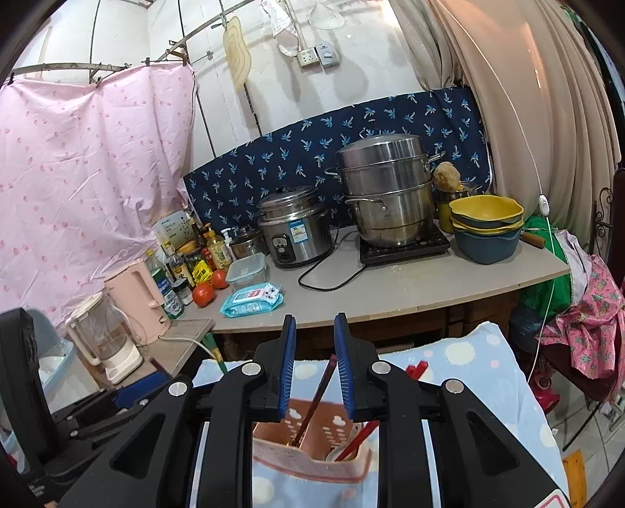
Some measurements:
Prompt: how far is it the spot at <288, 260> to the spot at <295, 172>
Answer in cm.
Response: 41.3 cm

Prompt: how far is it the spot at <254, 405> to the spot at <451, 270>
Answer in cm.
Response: 65.3 cm

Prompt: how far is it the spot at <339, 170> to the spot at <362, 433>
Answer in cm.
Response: 68.1 cm

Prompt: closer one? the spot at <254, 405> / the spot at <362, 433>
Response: the spot at <254, 405>

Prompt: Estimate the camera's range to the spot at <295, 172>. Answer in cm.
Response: 100.1 cm

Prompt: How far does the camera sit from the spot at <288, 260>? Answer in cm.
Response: 85.0 cm

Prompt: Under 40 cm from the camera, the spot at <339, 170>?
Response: no

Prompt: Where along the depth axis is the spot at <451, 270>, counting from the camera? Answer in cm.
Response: 58.5 cm

